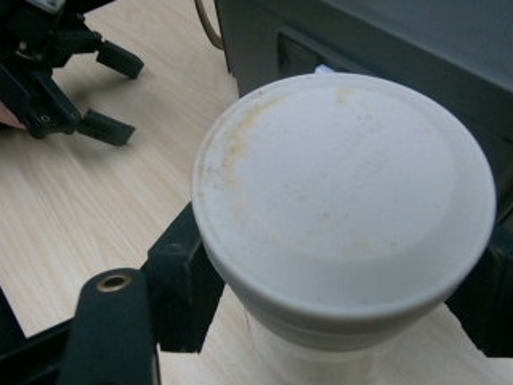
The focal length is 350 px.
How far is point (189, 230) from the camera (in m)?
0.081
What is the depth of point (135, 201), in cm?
28.0
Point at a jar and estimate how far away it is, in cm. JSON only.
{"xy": [343, 199], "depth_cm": 6.7}
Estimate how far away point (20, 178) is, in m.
0.294
